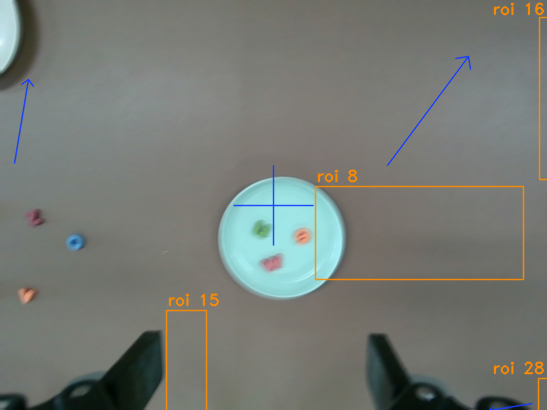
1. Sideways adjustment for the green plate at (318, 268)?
Right 59 mm
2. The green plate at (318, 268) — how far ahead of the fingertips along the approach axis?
Approximately 405 mm
